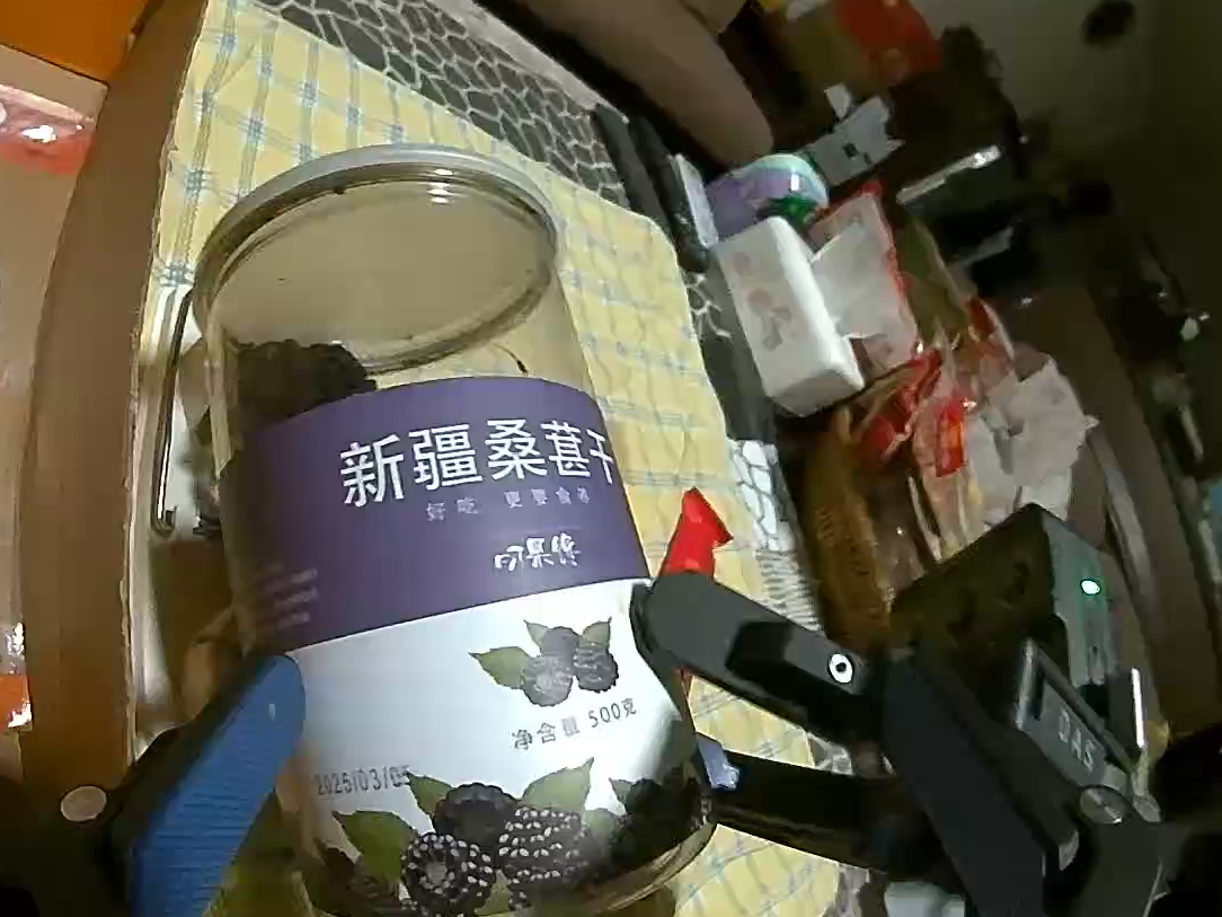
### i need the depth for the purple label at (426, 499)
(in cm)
It's 11.0 cm away.

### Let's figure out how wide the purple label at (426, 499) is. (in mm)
I'd say 38 mm.

